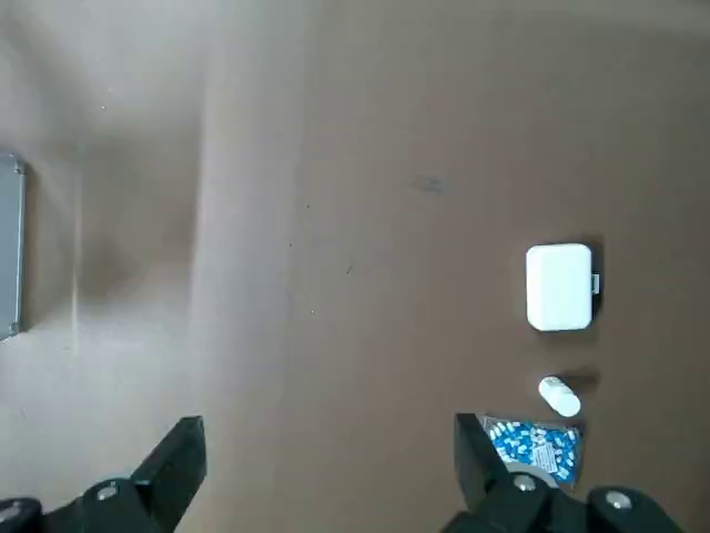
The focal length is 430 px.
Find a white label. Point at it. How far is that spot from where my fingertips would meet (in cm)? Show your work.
Where the fingertips would meet: pixel (332, 419), depth ~ 15.6 cm
White label: pixel (544, 454), depth ~ 58.5 cm
Forward = object depth - fingertip depth = 58.5 - 15.6 = 42.9 cm
Right of the fingertips ~ 26.6 cm
Down from the fingertips ~ 20.1 cm
Total distance = sqrt(forward**2 + right**2 + down**2) = sqrt(42.9**2 + 26.6**2 + 20.1**2) = 54.3 cm
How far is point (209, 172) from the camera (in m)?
0.57
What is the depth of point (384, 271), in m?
0.57
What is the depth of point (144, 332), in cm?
59.7
